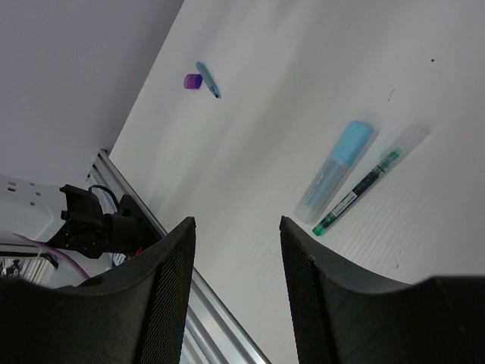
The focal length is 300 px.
> Which sideways error, right or left from the camera's view, does the gripper have when the purple cap at [192, 81] is the reference?
Right.
> Does `assert z(the small pale-blue pen cap at [358, 133]) >= z(the purple cap at [192, 81])` pass, with z the distance along the camera's optical axis?
No.
> If you scanned the image starting at its right edge, which would you reach last, the purple cap at [192, 81] or the small pale-blue pen cap at [358, 133]?
The purple cap.
> Of the small pale-blue pen cap at [358, 133] and the purple cap at [192, 81], is the purple cap at [192, 81] the one that isn't nearer the camera?
Yes.
